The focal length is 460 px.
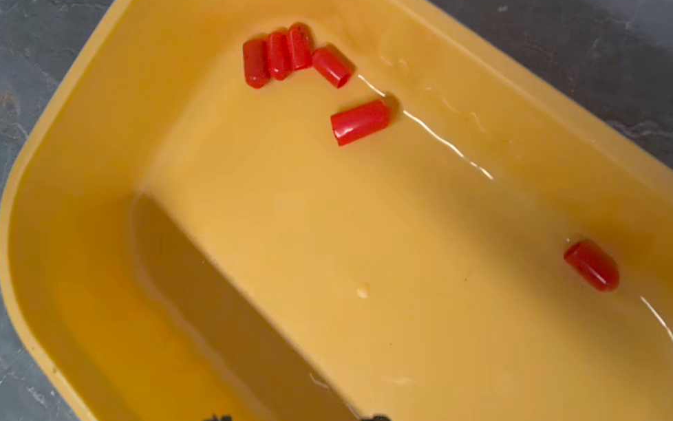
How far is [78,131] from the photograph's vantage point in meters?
0.165

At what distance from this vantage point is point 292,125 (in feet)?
0.665

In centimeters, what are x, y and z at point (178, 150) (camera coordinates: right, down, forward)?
(-7.5, -2.6, 20.9)

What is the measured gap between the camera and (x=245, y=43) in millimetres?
198

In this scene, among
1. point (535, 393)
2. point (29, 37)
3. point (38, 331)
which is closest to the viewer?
point (38, 331)

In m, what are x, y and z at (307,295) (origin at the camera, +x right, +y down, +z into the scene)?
(-0.013, 0.034, 0.200)

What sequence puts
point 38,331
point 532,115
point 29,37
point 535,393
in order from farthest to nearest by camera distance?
point 29,37, point 535,393, point 38,331, point 532,115

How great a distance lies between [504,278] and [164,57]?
0.155 meters

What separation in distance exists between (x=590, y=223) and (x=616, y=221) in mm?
15

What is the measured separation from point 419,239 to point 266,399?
92mm

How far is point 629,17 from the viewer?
0.600 ft

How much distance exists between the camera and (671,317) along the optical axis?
0.571 feet

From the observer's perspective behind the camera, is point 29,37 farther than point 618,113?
Yes

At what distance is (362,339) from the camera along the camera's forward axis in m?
0.195

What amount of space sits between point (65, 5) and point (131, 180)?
0.357 ft

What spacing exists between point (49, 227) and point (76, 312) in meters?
0.034

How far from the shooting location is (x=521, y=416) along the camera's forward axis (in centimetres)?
18.3

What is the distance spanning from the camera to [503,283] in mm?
185

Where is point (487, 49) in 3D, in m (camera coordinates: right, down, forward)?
(0.040, -0.041, 0.128)

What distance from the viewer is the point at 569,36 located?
0.612 ft

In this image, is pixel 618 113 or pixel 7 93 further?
pixel 7 93

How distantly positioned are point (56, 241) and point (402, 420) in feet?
0.501

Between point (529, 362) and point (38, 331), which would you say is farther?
point (529, 362)
